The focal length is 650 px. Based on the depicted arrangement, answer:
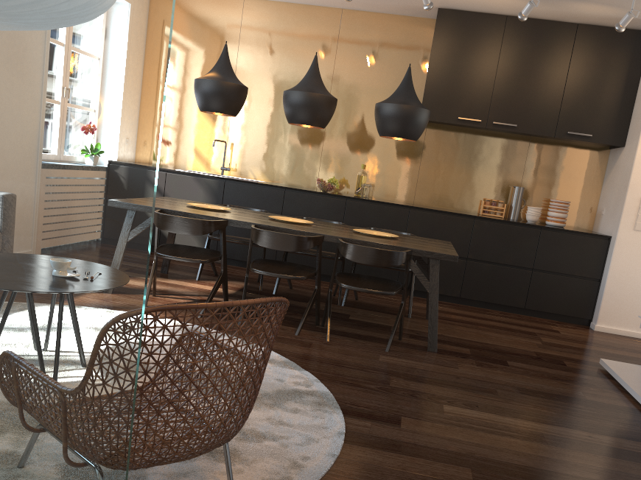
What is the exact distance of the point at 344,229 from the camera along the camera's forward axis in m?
5.12

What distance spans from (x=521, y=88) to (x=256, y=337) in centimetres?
525

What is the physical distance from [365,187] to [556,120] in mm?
1956

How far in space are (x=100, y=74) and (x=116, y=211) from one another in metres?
0.19

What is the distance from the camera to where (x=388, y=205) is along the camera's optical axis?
6.48 meters

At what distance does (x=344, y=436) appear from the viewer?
2747 mm

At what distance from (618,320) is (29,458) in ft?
19.9

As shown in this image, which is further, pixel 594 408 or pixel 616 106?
pixel 616 106

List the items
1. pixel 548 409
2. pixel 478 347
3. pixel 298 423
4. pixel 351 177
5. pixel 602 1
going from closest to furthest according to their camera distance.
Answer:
pixel 298 423 < pixel 548 409 < pixel 478 347 < pixel 602 1 < pixel 351 177

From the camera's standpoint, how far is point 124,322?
946 millimetres

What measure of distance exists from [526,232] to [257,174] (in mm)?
2949

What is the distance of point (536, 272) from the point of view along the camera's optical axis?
630 centimetres

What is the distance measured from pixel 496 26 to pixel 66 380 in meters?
6.22

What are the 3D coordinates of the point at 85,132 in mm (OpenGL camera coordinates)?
(-331, 152, -929)

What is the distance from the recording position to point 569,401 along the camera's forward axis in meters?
3.75

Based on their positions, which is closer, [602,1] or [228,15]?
[602,1]

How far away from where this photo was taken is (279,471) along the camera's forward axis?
2321 mm

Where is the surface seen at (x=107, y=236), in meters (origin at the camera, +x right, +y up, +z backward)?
(-0.31, 0.00, -0.94)

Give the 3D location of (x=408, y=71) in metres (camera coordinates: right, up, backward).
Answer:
(0.64, 1.22, -4.86)

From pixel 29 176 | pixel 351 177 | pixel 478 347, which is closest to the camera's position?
pixel 29 176

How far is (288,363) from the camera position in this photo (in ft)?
12.0

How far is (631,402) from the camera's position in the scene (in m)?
3.92

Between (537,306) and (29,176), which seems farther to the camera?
(537,306)
